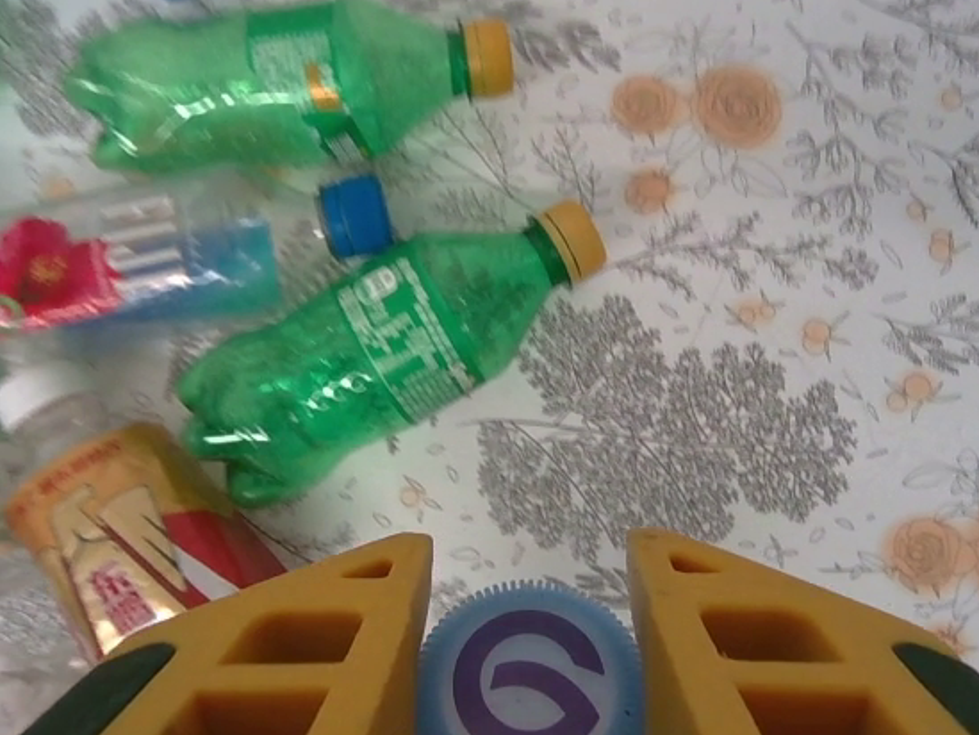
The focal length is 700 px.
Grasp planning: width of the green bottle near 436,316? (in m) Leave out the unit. 0.055
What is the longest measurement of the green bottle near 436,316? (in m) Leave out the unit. 0.161
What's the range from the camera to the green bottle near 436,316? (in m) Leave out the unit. 0.234
